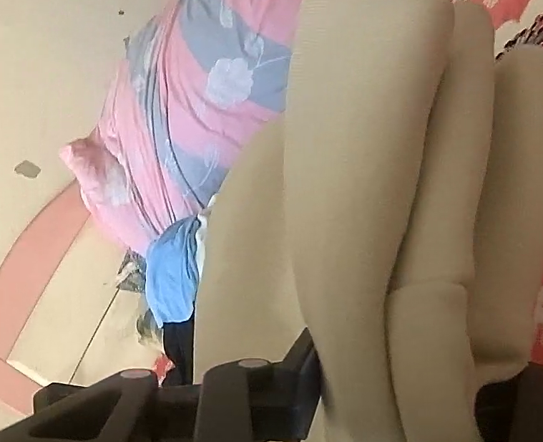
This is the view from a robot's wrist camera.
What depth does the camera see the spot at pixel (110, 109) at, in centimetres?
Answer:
133.4
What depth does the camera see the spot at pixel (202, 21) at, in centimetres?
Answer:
110.8
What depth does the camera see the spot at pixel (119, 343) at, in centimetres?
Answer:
143.1
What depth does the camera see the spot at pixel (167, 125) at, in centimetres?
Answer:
116.8
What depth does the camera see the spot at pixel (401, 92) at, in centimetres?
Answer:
8.9
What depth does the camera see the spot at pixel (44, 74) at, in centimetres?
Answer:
174.7
